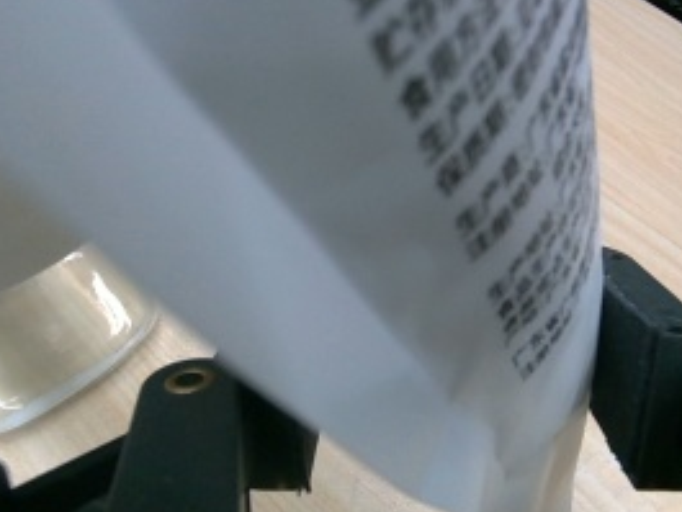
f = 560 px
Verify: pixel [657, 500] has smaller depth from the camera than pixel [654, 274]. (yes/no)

yes

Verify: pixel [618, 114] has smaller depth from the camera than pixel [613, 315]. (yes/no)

no

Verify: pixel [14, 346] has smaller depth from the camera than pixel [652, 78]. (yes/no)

yes

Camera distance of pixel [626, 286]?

Close to 3.2 inches.

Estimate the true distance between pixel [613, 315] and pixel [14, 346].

About 7.2 inches.

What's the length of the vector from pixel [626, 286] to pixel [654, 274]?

~7.8 inches

